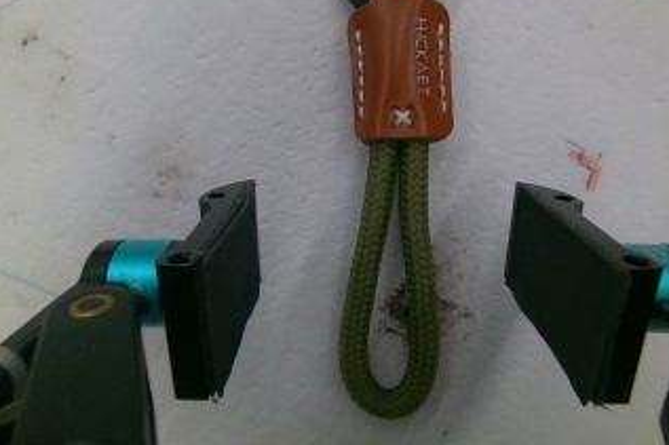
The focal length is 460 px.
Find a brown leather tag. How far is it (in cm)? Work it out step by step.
Location: (399, 51)
Edge pixels: (352, 62), (449, 59)
Apparent span = √((449 - 352)² + (62 - 59)²) = 97 px
True span ≈ 2.3 cm
Depth = focal length × true span / apparent span = 460 × 2.3 / 97 = 10.9 cm
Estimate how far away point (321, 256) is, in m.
0.119
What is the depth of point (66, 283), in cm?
12.3
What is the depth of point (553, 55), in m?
0.115
